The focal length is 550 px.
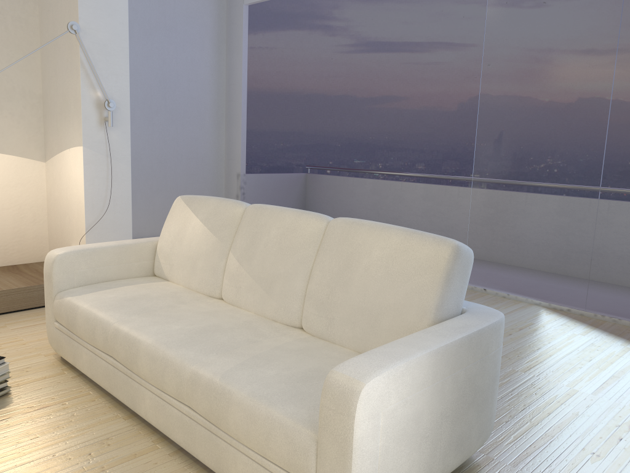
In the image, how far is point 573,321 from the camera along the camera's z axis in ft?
12.6

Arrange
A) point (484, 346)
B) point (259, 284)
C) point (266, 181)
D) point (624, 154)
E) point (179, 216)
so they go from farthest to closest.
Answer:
point (266, 181), point (624, 154), point (179, 216), point (259, 284), point (484, 346)

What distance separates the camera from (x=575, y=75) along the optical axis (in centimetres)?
391

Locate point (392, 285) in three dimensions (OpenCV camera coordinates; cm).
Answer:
(29, 18, 201)

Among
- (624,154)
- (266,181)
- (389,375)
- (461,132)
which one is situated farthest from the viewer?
(461,132)

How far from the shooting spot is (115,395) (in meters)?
2.37

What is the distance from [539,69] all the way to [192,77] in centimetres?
393

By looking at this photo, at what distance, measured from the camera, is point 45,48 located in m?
4.03

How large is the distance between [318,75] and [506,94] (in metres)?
5.88

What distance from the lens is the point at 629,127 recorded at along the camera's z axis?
3.70 m

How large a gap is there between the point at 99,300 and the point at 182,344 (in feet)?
2.41

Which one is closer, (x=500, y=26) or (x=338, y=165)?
(x=500, y=26)

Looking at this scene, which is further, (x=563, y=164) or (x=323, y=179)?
(x=323, y=179)

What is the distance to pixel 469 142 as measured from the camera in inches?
381

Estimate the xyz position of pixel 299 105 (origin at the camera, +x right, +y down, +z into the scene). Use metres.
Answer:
(-0.27, -2.36, 9.81)

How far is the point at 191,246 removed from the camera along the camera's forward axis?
2901 millimetres

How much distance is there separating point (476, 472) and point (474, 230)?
284cm

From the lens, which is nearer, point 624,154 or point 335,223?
point 335,223

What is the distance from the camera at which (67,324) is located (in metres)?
2.66

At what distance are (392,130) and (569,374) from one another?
7.33m

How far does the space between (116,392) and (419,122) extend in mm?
8264

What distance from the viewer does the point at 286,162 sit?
10.00 meters

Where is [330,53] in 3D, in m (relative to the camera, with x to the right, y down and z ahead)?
(0.27, -3.22, 9.63)
